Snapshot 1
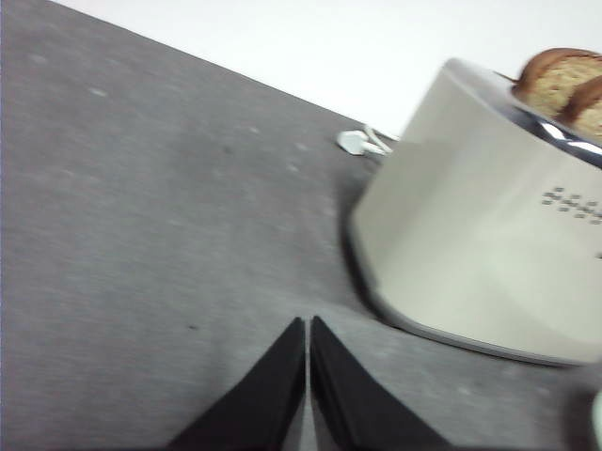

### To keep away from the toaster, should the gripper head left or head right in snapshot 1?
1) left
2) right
1

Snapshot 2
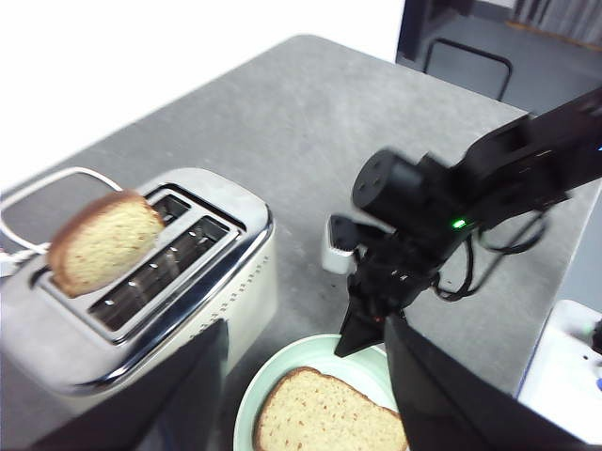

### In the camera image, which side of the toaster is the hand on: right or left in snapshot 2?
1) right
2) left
1

